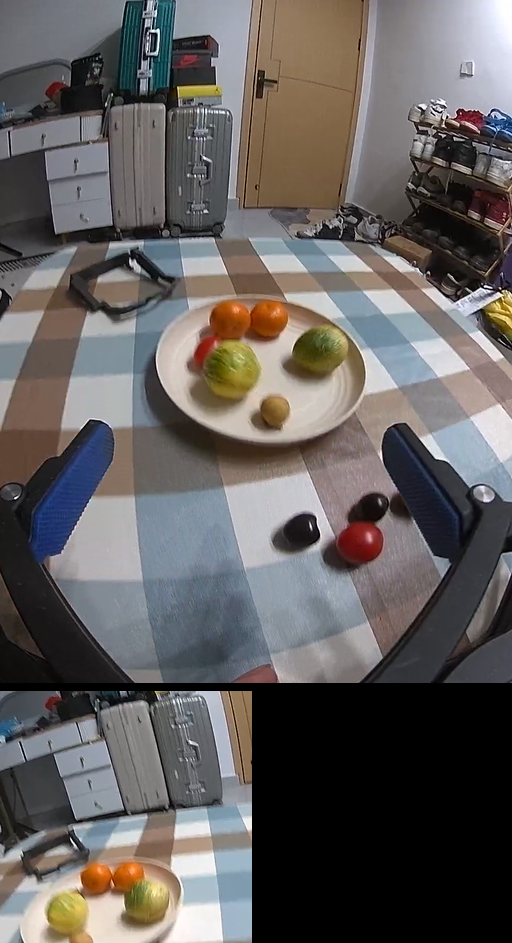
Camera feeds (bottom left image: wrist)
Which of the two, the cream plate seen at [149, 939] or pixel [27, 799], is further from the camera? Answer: My answer is pixel [27, 799].
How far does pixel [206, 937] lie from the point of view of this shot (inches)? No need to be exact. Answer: About 12in.
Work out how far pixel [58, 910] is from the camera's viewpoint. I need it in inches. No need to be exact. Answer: Approximately 13in.
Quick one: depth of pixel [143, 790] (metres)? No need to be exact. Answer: Estimated at 2.10m.
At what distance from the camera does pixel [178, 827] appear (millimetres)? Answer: About 612mm.
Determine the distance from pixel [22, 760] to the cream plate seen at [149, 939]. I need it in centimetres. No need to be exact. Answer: My estimate is 203cm.
